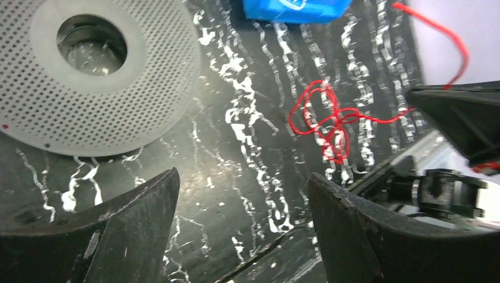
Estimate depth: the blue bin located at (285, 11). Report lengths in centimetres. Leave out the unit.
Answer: 34.7
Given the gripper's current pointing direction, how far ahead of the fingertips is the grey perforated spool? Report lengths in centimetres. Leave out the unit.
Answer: 7.9
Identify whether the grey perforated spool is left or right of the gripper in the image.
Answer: left
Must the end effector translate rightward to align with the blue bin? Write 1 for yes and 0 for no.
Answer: 1
